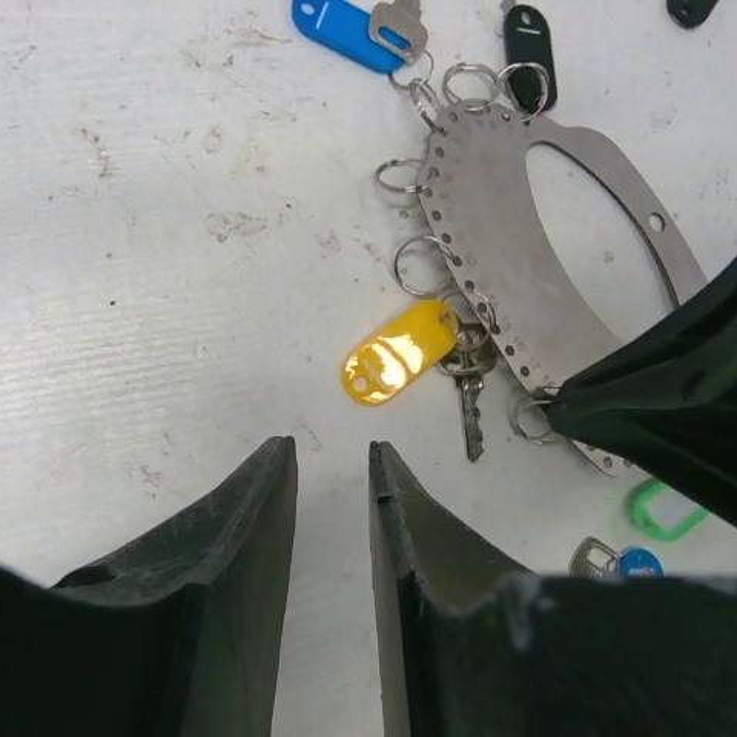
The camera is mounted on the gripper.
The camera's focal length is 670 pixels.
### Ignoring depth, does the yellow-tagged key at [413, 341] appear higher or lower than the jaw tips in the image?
The yellow-tagged key at [413, 341] is higher in the image.

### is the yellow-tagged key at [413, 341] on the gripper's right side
Yes

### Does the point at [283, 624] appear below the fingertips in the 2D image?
Yes.

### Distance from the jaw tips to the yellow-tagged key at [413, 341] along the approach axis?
The yellow-tagged key at [413, 341]: 0.086 metres.

